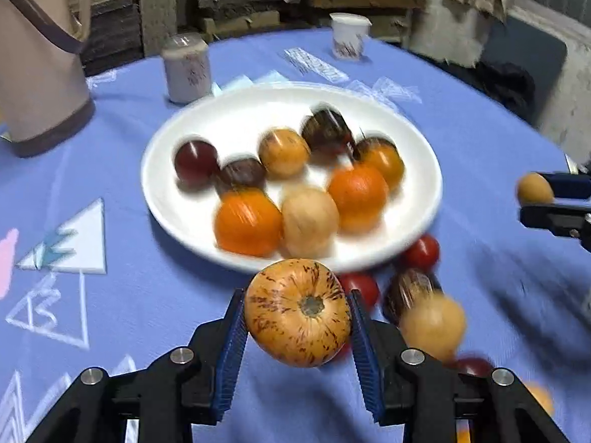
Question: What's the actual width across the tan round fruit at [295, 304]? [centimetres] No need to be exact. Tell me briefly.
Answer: Something like 3 centimetres.

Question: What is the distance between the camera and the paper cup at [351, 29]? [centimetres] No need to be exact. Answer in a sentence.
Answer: The paper cup at [351, 29] sits about 47 centimetres away.

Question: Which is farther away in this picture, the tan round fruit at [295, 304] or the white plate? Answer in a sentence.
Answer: My answer is the white plate.

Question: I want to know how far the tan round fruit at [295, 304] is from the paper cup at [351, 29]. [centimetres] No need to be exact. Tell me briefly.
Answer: Around 53 centimetres.

